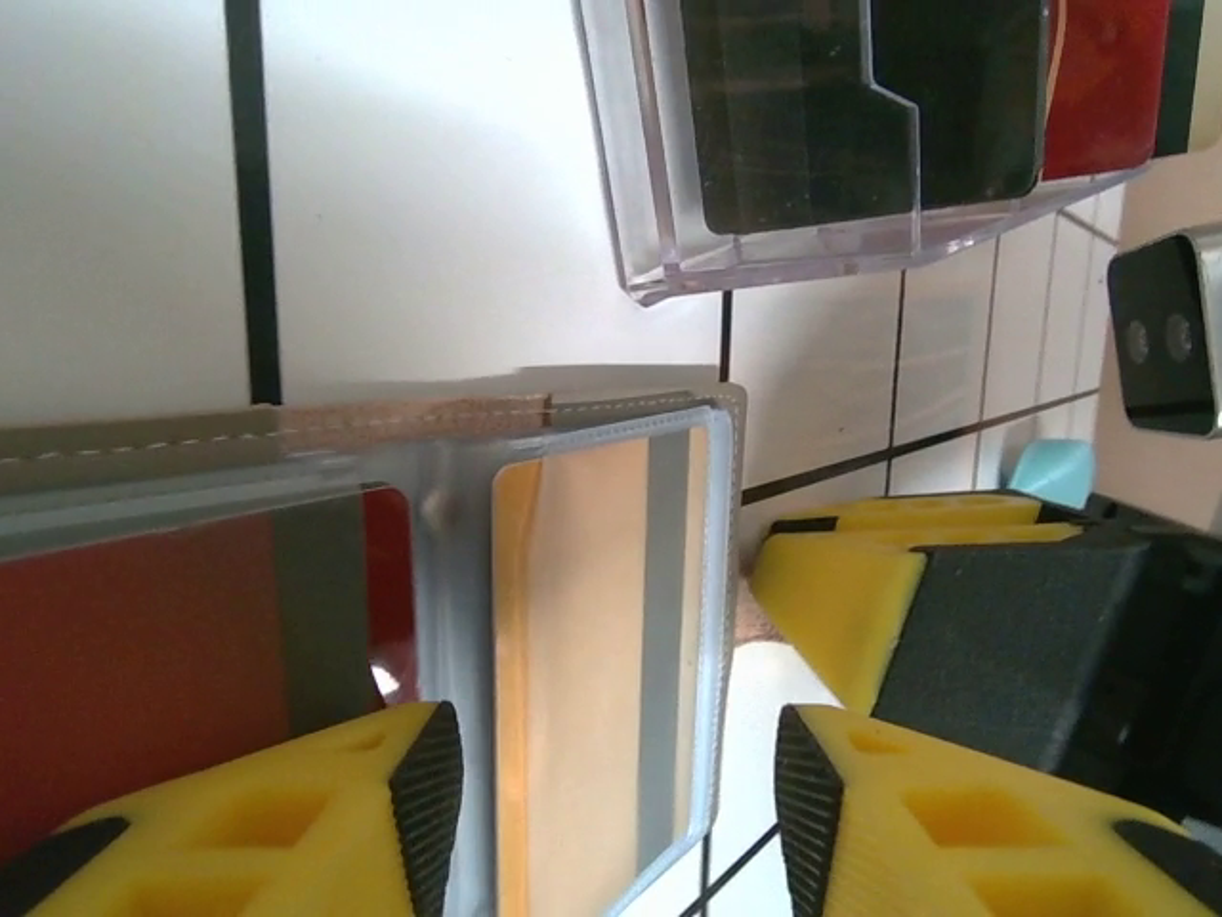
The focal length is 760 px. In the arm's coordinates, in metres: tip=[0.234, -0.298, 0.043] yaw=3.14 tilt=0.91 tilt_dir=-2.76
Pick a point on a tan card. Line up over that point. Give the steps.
Tan card: at (592, 650)
Where the gripper would land: (493, 684)
Error right in the image ≈ 0.021 m
Error up in the image ≈ -0.001 m
Image right, in the arm's axes = (cos(yaw), sin(yaw)) = (cos(3.14), sin(3.14)) = (-1.000, 0.002)
Image up, in the arm's axes = (-sin(yaw), cos(yaw)) = (-0.002, -1.000)
Move = error right × image right + error up × image up = 0.021 × (-1.000, 0.002) + (-0.001) × (-0.002, -1.000) = (-0.021, 0.001) m
Target = tip + move = (0.234, -0.298) + (-0.021, 0.001) = (0.213, -0.297) m
Distance to move = √((-0.021)² + 0.001²) = 0.021 m
Lined up to begin with (within 0.02 m)? 0.021 ≥ 0.02, so no
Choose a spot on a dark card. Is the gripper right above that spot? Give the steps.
Dark card: at (860, 117)
Where the gripper would land: (493, 684)
Error right in the image ≈ 0.051 m
Error up in the image ≈ 0.083 m
Image right, in the arm's axes = (cos(yaw), sin(yaw)) = (cos(3.14), sin(3.14)) = (-1.000, 0.002)
Image up, in the arm's axes = (-sin(yaw), cos(yaw)) = (-0.002, -1.000)
Move = error right × image right + error up × image up = 0.051 × (-1.000, 0.002) + 0.083 × (-0.002, -1.000) = (-0.051, -0.083) m
Target = tip + move = (0.234, -0.298) + (-0.051, -0.083) = (0.183, -0.381) m
Distance to move = √((-0.051)² + (-0.083)²) = 0.097 m
Lined up (within 0.02 m)? 0.097 ≥ 0.02, so no
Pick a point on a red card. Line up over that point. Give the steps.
Red card: at (172, 650)
Where the gripper would land: (493, 684)
Error right in the image ≈ -0.041 m
Error up in the image ≈ 0.019 m
Image right, in the arm's axes = (cos(yaw), sin(yaw)) = (cos(3.14), sin(3.14)) = (-1.000, 0.002)
Image up, in the arm's axes = (-sin(yaw), cos(yaw)) = (-0.002, -1.000)
Move = error right × image right + error up × image up = -0.041 × (-1.000, 0.002) + 0.019 × (-0.002, -1.000) = (0.041, -0.019) m
Target = tip + move = (0.234, -0.298) + (0.041, -0.019) = (0.275, -0.317) m
Distance to move = √(0.041² + (-0.019)²) = 0.045 m
Lined up to begin with (within 0.02 m)? 0.045 ≥ 0.02, so no
